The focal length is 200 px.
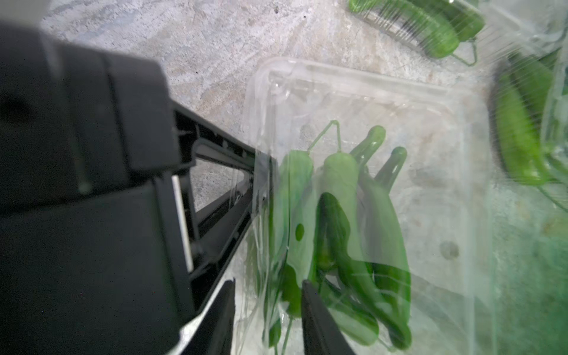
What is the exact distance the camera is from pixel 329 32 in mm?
189

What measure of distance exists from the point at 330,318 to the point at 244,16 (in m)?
0.217

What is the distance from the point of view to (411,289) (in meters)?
0.165

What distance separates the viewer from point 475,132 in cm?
19.6

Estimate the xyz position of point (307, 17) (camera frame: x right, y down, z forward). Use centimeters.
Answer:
(3.2, -14.2, 18.8)

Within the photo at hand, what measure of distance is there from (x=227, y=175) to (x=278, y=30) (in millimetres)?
133

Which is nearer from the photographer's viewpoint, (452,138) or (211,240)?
(211,240)

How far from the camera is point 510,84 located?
0.616ft

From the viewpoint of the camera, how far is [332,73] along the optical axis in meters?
0.184

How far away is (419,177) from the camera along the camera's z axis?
0.181 meters

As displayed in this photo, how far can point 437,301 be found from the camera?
167 mm

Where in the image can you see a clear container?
(369, 101)

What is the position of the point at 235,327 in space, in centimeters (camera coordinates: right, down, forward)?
(-2.8, 10.0, 14.2)

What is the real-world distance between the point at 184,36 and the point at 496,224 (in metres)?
0.323

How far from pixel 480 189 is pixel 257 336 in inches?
9.17

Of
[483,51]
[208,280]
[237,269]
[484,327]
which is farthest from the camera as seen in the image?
[483,51]

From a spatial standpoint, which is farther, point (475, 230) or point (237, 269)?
point (475, 230)

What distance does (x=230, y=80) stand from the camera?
0.170m
